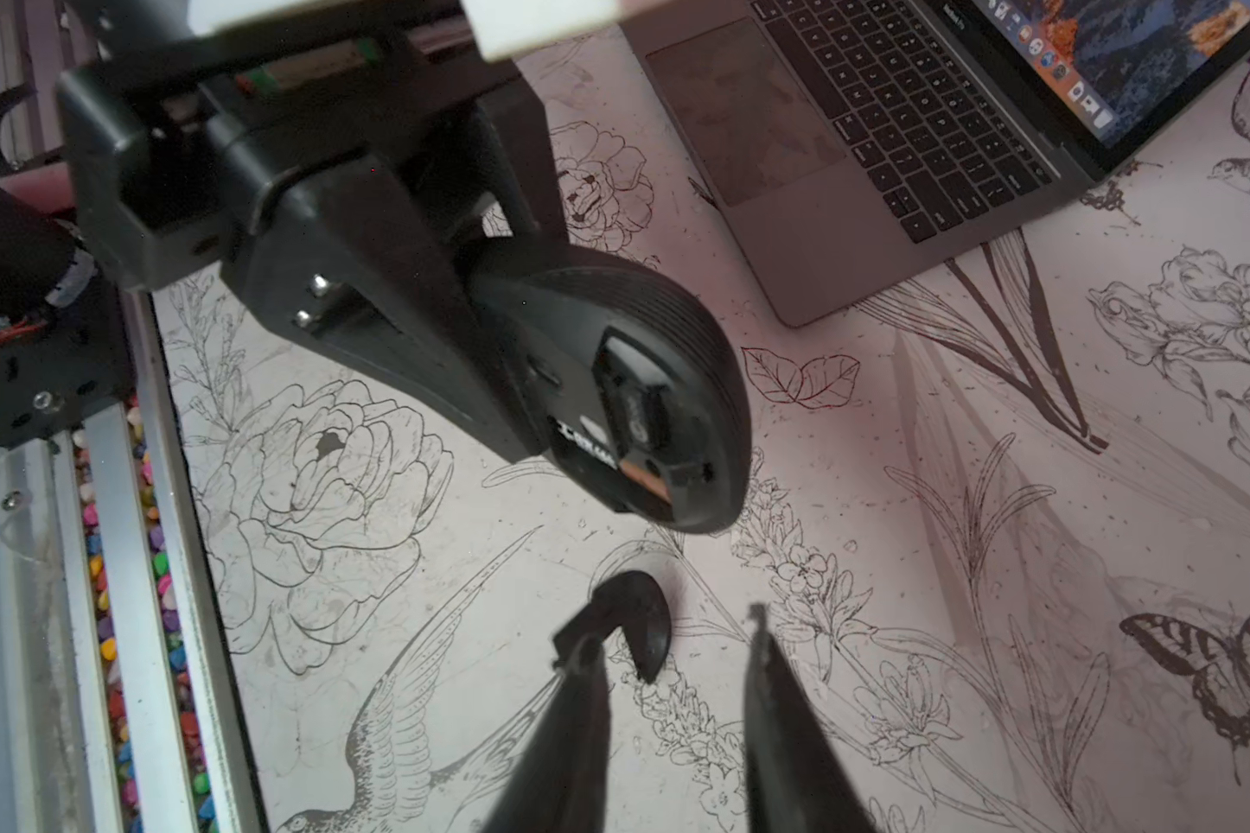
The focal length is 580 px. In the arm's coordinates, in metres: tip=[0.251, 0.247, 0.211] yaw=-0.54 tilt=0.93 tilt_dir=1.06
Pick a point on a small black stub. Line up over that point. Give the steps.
Small black stub: pixel (647, 628)
Spot straight below the gripper: (692, 658)
Error right in the picture ≈ -0.021 m
Error up in the picture ≈ 0.012 m
Picture right, in the arm's axes = (cos(yaw), sin(yaw)) = (cos(-0.54), sin(-0.54)) = (0.858, -0.514)
Picture up, in the arm's axes = (-sin(yaw), cos(yaw)) = (0.514, 0.858)
Move = error right × picture right + error up × picture up = -0.021 × (0.858, -0.514) + 0.012 × (0.514, 0.858) = (-0.012, 0.021) m
Target = tip + move = (0.251, 0.247) + (-0.012, 0.021) = (0.239, 0.268) m
Distance to move = √((-0.012)² + 0.021²) = 0.024 m
Lined up before the move (within 0.02 m)? 0.024 ≥ 0.02, so no
